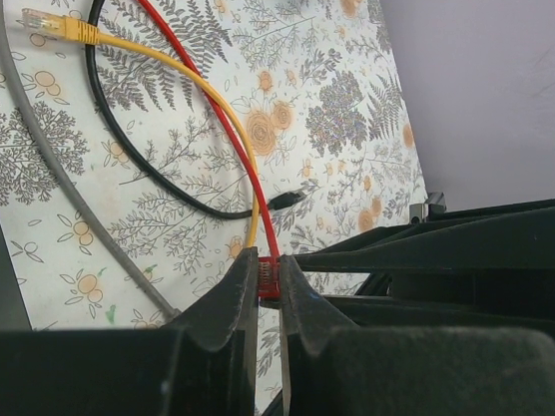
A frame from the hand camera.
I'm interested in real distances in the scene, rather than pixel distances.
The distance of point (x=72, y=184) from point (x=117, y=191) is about 3.3 centimeters.
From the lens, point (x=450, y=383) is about 3.1 centimeters away.
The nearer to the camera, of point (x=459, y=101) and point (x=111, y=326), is point (x=111, y=326).
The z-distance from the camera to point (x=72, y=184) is 24.4 centimeters.
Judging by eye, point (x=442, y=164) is 72.2 centimeters from the camera.
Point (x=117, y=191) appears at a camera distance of 27.2 centimeters.
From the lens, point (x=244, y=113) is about 37.2 centimeters away.
